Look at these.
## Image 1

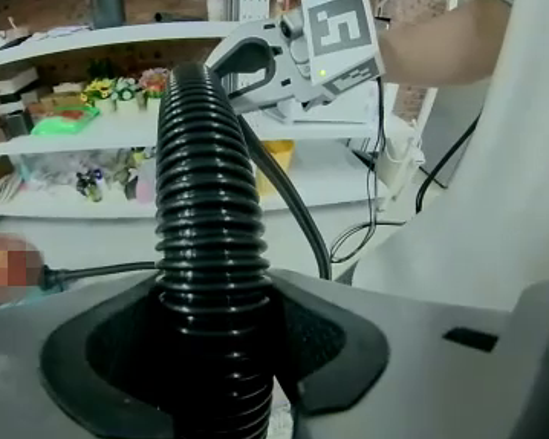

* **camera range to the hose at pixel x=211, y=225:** 9 cm
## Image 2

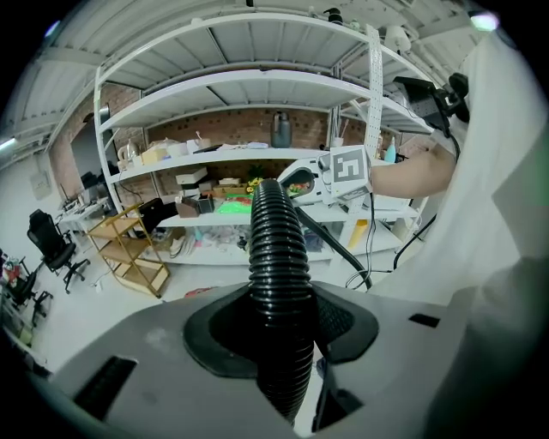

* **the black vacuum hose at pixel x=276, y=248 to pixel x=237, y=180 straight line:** 126 cm
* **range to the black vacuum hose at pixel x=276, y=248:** 9 cm
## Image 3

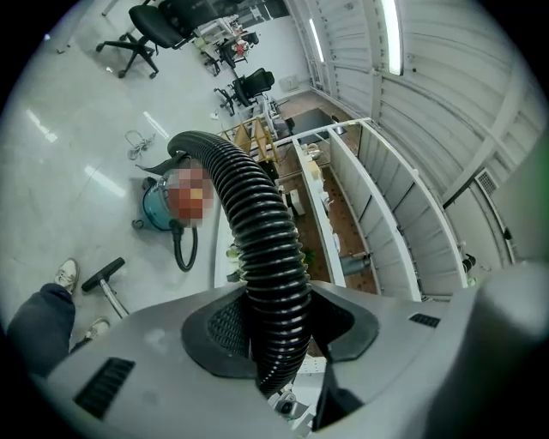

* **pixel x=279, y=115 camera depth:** 280 cm
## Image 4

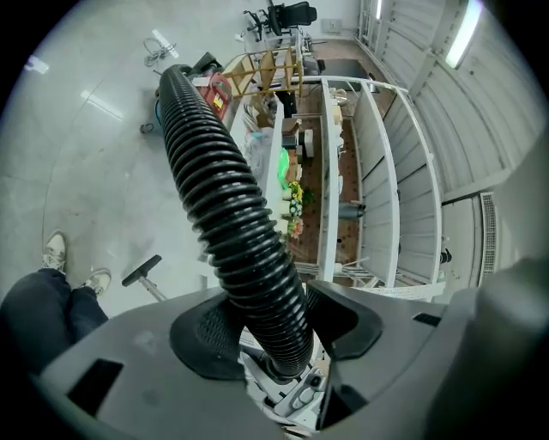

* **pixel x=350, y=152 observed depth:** 140 cm
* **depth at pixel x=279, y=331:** 6 cm
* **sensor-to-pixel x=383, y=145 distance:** 74 cm
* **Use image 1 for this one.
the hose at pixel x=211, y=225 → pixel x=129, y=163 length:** 127 cm
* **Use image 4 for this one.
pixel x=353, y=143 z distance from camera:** 140 cm
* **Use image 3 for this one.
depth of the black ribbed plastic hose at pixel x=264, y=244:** 8 cm
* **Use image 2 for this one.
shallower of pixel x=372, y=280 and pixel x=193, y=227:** pixel x=372, y=280
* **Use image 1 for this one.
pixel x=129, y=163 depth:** 107 cm
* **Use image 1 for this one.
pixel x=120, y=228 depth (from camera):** 113 cm
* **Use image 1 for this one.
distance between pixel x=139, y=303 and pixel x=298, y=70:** 24 cm
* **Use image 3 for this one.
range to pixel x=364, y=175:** 85 cm
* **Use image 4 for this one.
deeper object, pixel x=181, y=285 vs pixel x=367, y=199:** pixel x=367, y=199
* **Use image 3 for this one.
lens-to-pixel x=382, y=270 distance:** 92 cm
